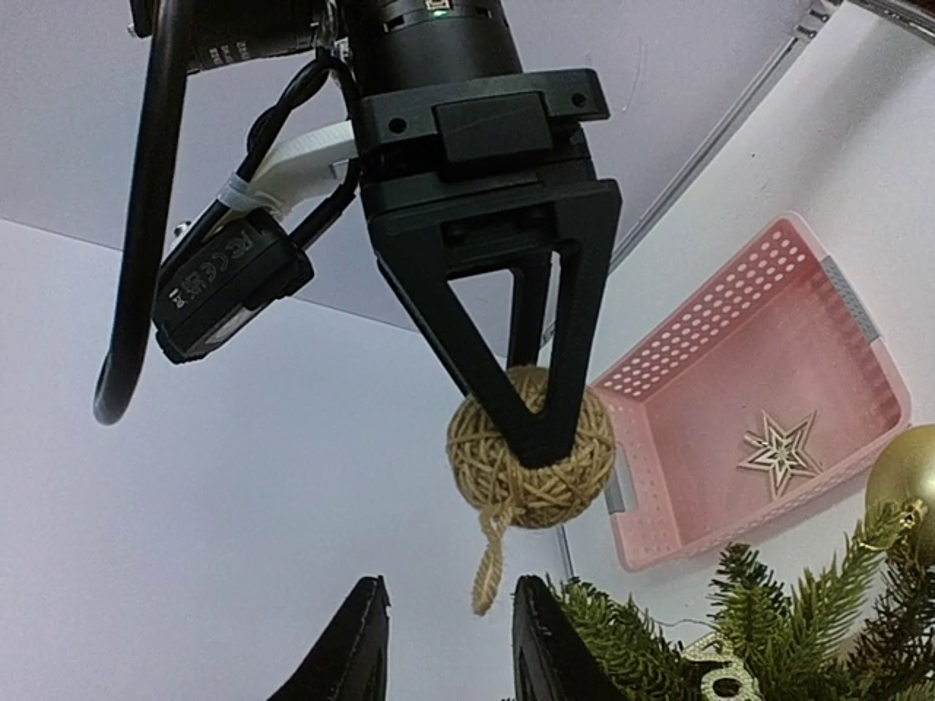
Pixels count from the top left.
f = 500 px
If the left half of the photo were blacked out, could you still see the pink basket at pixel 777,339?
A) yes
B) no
A)
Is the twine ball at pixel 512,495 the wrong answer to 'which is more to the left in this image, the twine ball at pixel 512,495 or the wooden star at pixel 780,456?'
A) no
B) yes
A)
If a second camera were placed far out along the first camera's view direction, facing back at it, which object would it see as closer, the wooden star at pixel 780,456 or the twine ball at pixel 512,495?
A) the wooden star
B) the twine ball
A)
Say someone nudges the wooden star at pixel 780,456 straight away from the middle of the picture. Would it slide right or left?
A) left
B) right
B)
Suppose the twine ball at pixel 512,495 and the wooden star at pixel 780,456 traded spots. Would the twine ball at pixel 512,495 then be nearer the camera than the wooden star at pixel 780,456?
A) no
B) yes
A)
